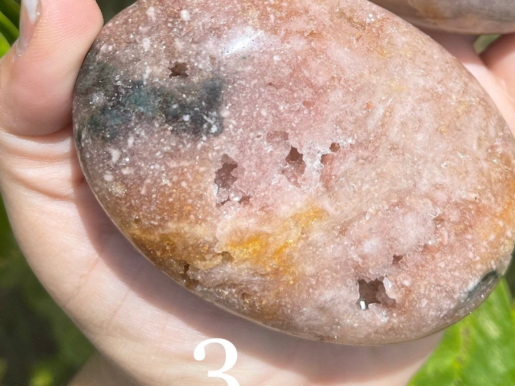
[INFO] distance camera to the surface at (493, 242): 17.5 cm
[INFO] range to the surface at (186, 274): 16.9 cm
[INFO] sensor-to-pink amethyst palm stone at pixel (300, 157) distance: 17.0 cm
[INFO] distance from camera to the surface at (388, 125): 17.4 cm
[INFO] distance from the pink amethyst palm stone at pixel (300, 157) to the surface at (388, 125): 1.7 cm
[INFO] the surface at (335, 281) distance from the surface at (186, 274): 2.6 cm
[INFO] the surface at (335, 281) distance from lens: 16.9 cm
